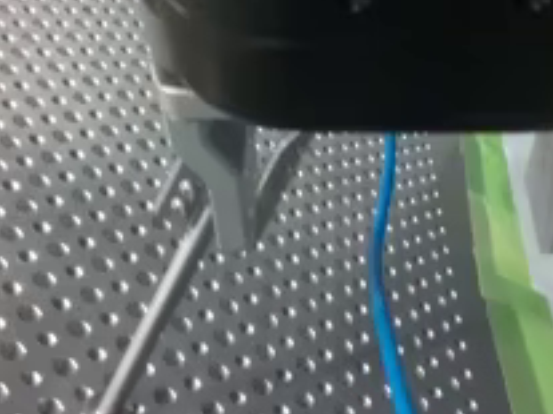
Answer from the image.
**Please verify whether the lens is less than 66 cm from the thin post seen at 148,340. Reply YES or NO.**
YES.

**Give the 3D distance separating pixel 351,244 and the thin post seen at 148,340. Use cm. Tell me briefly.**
They're about 20 cm apart.

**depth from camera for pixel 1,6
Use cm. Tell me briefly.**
49 cm or so.

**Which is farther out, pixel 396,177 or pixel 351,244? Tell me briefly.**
pixel 396,177

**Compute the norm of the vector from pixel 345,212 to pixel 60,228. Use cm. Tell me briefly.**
About 17 cm.

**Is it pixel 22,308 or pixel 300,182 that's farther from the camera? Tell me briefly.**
Pixel 300,182 lies farther out.

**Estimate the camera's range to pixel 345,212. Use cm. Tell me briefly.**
It's about 48 cm away.

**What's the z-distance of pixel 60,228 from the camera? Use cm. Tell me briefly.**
37 cm, roughly.

